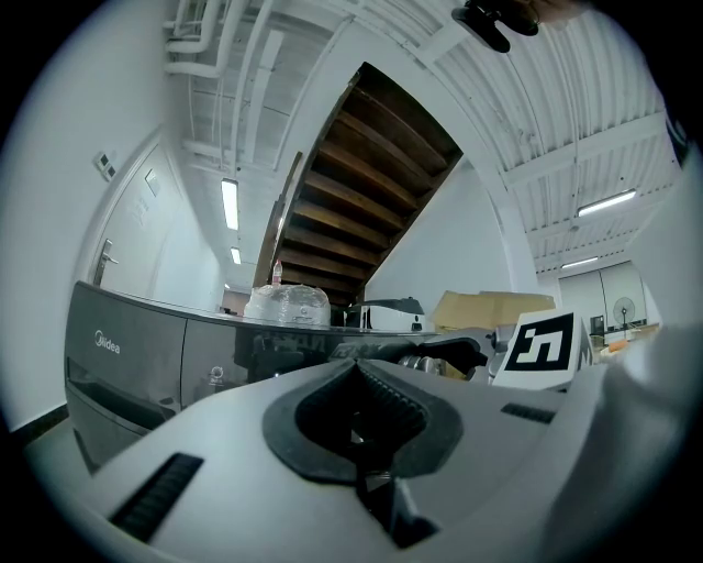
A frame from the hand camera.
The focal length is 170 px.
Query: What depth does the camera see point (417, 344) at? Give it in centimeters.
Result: The camera is 22.6 cm from point (417, 344).
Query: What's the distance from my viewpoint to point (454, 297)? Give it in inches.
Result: About 31.5 in.
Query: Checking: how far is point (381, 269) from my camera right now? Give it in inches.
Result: 82.4 in, roughly.
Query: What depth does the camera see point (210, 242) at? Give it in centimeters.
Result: Point (210, 242) sits about 255.8 cm away.
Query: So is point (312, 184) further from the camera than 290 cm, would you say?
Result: no
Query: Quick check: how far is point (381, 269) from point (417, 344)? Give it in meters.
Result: It comes to 1.901 m.
